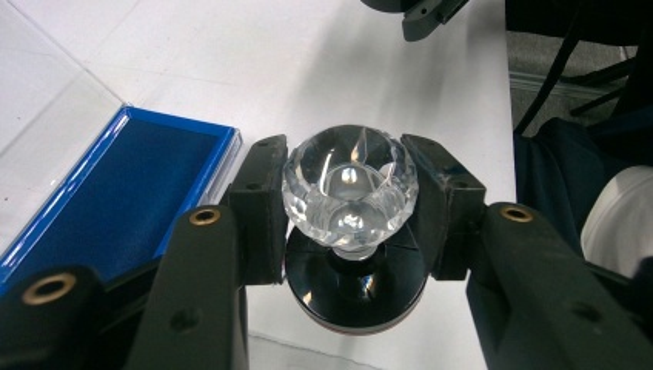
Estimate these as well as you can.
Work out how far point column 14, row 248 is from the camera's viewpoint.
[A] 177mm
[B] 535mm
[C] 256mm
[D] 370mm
[A] 177mm
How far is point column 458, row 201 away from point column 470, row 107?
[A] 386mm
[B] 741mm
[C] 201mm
[C] 201mm
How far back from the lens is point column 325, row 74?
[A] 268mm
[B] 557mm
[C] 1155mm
[A] 268mm
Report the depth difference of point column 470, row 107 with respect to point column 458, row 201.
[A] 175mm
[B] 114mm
[A] 175mm
